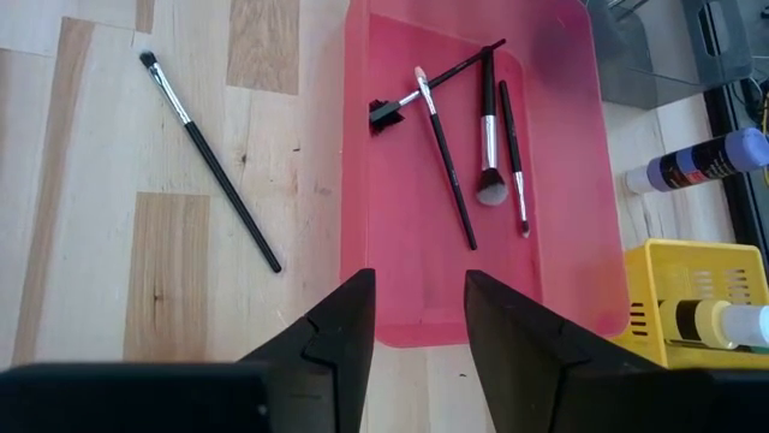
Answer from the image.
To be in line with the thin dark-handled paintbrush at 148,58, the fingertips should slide 15.1 centimetres left.
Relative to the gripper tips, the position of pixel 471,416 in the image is lower.
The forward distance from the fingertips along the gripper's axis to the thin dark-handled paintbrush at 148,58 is 15.3 centimetres.
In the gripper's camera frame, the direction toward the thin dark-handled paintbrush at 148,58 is up.
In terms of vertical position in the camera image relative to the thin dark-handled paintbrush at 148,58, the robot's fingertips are further down.
